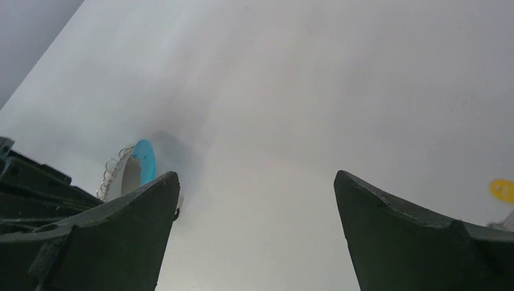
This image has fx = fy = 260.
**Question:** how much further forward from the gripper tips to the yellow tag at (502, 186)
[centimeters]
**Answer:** 5.7 centimeters in the pointing direction.

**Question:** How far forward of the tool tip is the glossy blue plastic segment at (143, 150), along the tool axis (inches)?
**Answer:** Approximately 5.4 inches.

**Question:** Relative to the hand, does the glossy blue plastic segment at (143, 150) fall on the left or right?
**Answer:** Looks like left.

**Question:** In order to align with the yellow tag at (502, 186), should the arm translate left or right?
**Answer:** From what I can see, right.

